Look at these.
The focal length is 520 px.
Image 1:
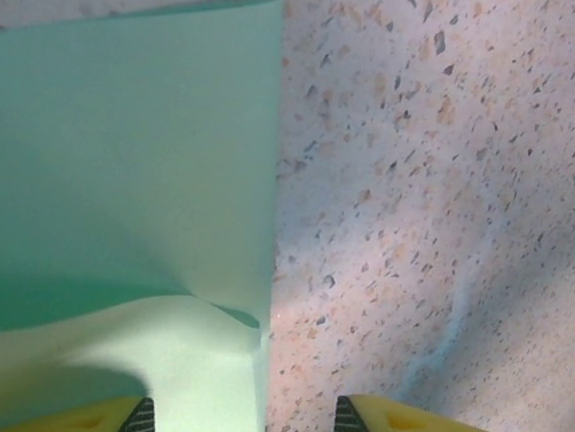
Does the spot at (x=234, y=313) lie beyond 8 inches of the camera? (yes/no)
No
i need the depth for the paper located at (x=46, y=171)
2.4 inches
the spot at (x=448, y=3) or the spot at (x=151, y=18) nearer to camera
The spot at (x=151, y=18)
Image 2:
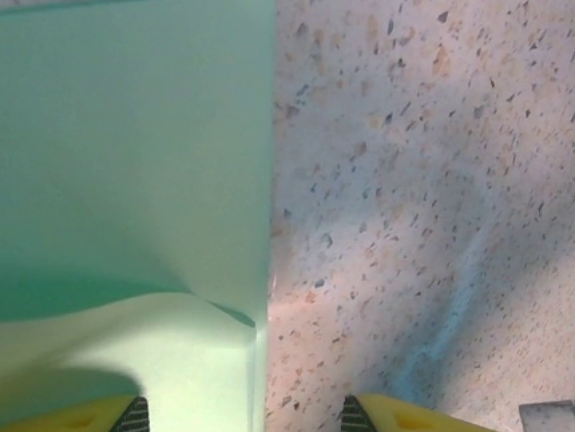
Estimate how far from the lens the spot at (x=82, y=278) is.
2.8 inches
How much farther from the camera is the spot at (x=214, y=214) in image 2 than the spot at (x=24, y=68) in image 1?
1.2 inches
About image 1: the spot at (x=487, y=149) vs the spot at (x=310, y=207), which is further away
The spot at (x=487, y=149)
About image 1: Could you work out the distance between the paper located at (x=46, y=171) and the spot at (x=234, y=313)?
1.8 inches
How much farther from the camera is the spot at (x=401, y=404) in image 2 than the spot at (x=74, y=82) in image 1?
1.0 inches
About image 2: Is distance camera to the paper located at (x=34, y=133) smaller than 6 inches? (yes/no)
Yes
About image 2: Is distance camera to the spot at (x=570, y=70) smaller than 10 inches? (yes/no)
Yes
